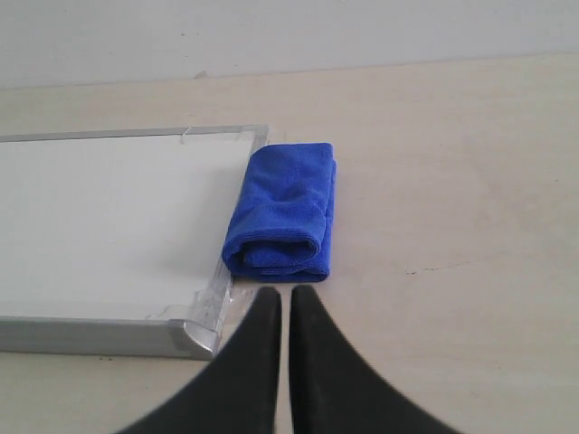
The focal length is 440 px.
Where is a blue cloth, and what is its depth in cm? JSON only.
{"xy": [278, 240], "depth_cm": 32.9}
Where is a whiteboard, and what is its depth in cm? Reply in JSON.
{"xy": [113, 221], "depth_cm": 42.3}
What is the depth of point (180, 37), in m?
0.651
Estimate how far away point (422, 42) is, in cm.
62.3
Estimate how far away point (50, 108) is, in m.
0.660
